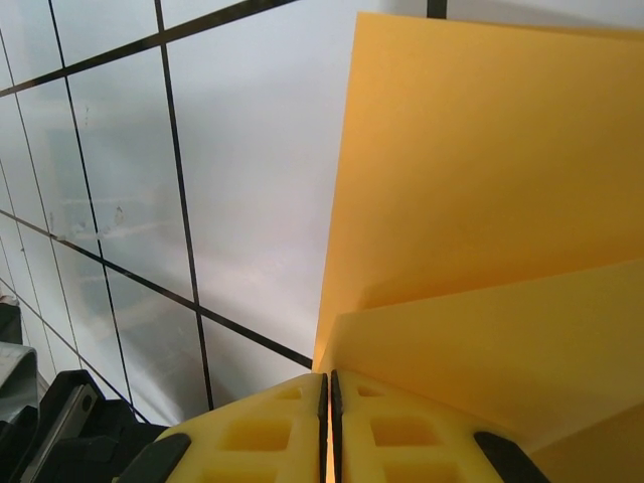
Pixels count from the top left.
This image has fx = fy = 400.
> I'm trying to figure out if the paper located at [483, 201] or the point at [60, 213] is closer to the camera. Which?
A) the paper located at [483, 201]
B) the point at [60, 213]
A
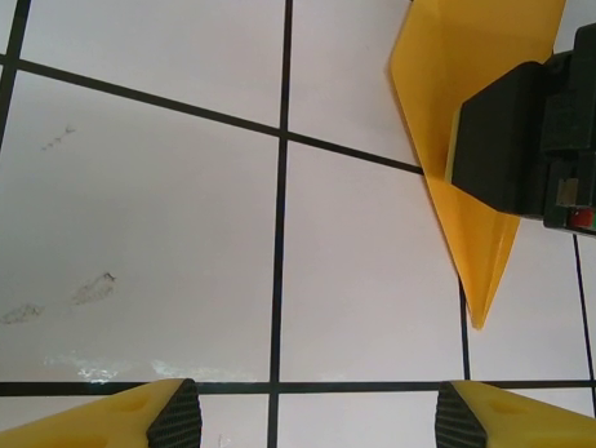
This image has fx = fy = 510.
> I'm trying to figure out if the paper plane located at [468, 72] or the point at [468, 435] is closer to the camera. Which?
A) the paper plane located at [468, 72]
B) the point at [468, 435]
B
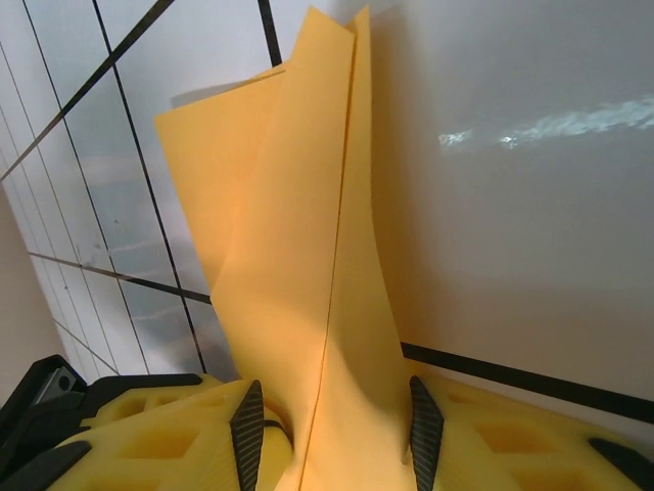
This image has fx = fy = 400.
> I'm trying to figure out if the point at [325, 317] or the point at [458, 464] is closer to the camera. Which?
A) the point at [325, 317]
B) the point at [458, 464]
B
